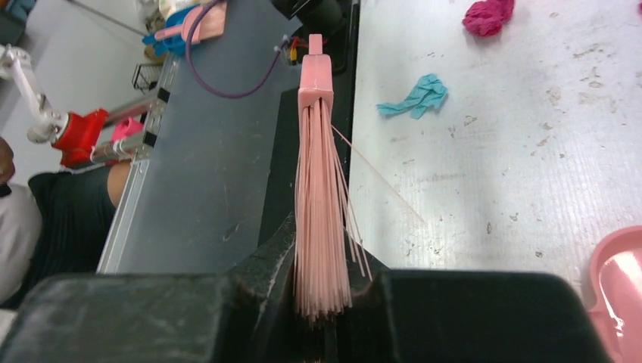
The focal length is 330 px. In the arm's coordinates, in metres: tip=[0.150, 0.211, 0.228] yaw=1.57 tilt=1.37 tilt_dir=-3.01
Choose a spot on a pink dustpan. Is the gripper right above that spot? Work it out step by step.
Pink dustpan: pixel (616, 260)
Going straight down, the gripper lands at: (438, 286)
Error right in the picture ≈ 0.138 m
Error up in the picture ≈ 0.007 m
Picture right, in the arm's axes = (cos(yaw), sin(yaw)) = (cos(1.57), sin(1.57)) = (0.001, 1.000)
Picture up, in the arm's axes = (-sin(yaw), cos(yaw)) = (-1.000, 0.001)
Move = error right × picture right + error up × picture up = 0.138 × (0.001, 1.000) + 0.007 × (-1.000, 0.001) = (-0.007, 0.138) m
Goal = tip + move = (0.150, 0.211) + (-0.007, 0.138) = (0.143, 0.349) m
Length of the move = √((-0.007)² + 0.138²) = 0.138 m
Lined up (within 0.02 m)? 0.138 ≥ 0.02, so no
